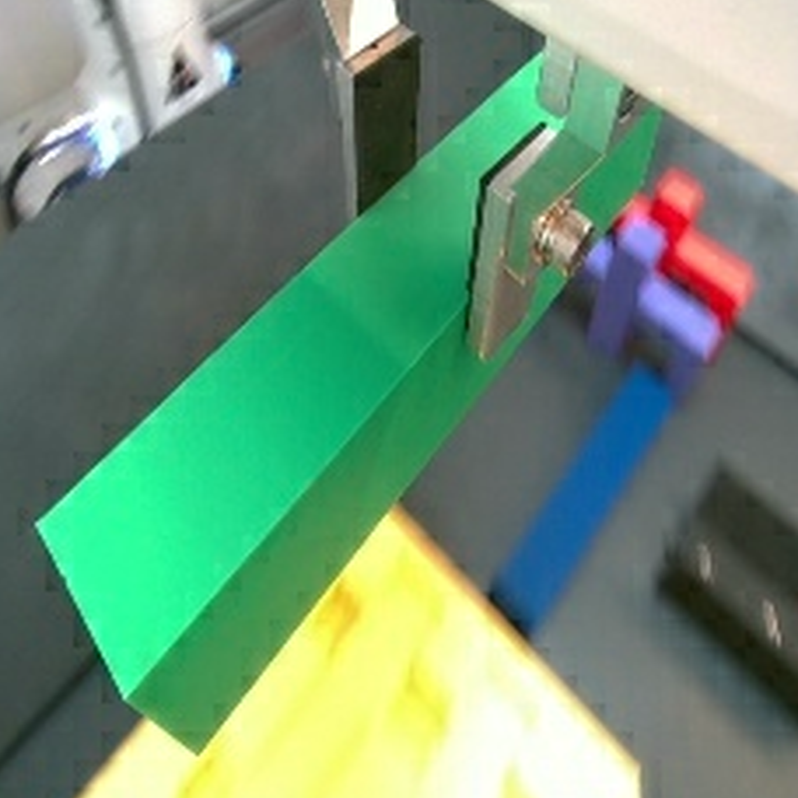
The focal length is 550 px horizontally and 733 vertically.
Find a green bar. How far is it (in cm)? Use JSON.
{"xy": [194, 551], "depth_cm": 11.6}
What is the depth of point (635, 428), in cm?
43.3
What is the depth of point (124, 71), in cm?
49.5
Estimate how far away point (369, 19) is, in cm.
14.8
